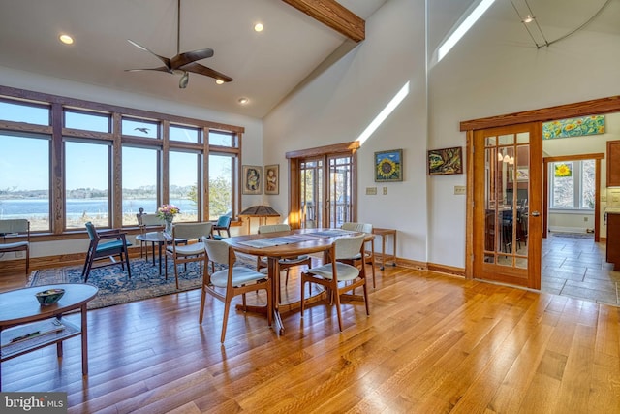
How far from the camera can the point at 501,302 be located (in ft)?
10.9

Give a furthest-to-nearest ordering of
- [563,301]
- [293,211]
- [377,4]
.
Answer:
1. [293,211]
2. [377,4]
3. [563,301]

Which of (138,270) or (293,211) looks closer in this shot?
(138,270)

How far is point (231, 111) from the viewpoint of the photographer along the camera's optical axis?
6.94m

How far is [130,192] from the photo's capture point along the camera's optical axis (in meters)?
5.85

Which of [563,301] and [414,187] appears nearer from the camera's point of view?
[563,301]

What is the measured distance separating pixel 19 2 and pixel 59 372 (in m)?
4.40

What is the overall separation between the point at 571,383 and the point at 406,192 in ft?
10.6

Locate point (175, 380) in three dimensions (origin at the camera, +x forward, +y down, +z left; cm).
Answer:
(194, 111, 86)

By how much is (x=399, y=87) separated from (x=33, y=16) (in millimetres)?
5104

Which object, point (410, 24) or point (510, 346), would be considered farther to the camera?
point (410, 24)

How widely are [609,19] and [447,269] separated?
11.0 feet

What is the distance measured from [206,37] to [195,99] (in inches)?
68.3

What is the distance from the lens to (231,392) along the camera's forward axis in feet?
5.99

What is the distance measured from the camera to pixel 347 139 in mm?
5590

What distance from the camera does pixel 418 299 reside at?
11.2 ft

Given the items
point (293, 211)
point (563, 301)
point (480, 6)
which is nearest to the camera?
point (563, 301)

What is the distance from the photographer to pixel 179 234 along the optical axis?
3.96 metres

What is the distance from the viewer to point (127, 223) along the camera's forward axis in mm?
5852

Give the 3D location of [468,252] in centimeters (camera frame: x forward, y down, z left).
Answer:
(423, 63, -221)

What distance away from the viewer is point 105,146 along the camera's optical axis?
5.62 meters

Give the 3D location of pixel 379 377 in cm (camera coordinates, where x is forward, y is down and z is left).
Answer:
(197, 111, -45)

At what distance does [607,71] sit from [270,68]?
4.85m
